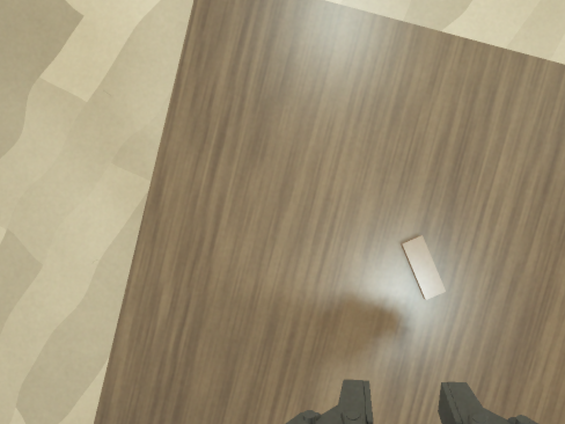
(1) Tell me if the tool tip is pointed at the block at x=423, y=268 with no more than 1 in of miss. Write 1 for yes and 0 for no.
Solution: 0
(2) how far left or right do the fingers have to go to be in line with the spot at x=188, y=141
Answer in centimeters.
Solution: left by 14.6 cm
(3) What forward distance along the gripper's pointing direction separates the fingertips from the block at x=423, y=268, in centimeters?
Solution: about 17.2 cm
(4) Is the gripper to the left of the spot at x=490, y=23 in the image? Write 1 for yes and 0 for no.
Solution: 1
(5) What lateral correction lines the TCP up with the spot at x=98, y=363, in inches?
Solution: left by 8.7 in
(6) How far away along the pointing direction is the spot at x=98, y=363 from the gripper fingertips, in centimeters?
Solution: about 16.0 cm
